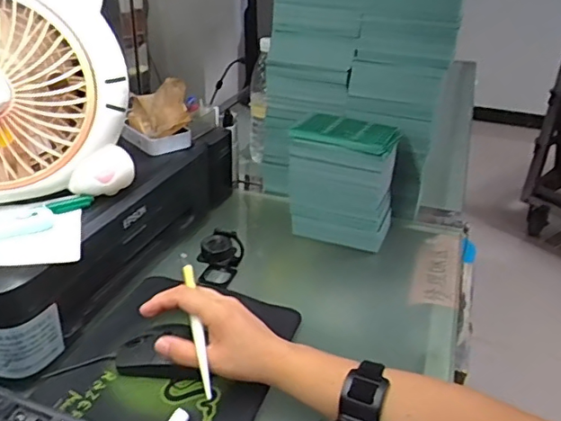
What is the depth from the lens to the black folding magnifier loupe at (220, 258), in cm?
68.4
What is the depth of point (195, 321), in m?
0.51
